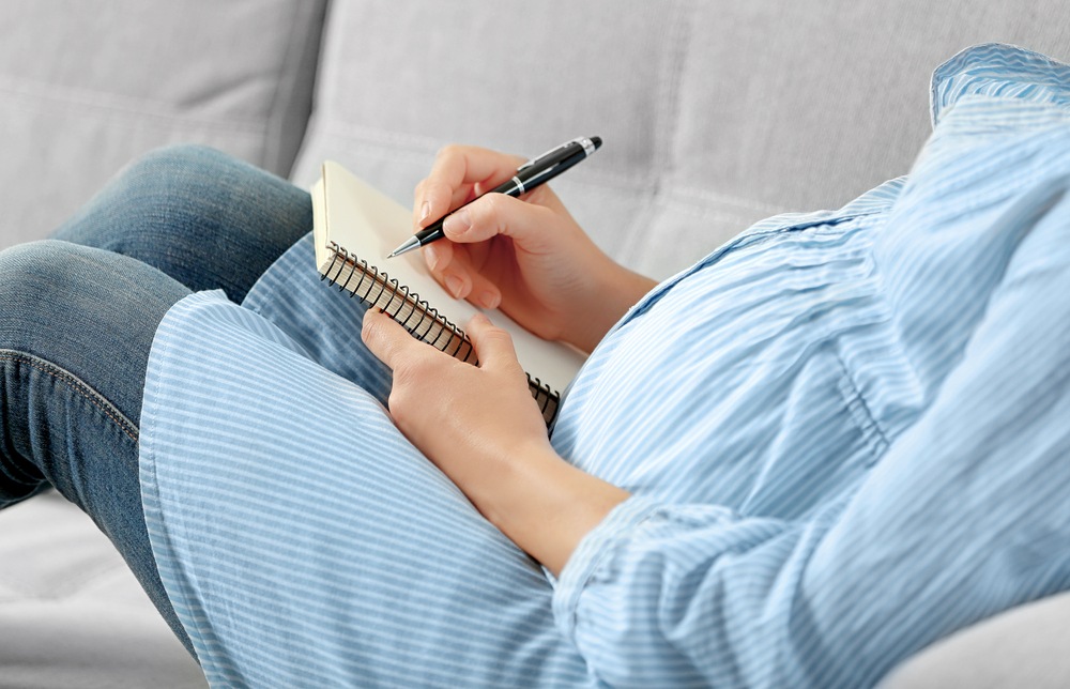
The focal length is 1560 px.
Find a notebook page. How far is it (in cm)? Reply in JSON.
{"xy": [391, 229], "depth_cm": 84.1}
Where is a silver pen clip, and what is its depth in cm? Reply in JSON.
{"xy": [558, 148], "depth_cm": 92.3}
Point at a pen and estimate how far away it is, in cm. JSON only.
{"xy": [517, 183], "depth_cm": 86.6}
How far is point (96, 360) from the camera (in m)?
0.710
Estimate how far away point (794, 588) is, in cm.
60.4
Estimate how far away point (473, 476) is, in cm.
70.3
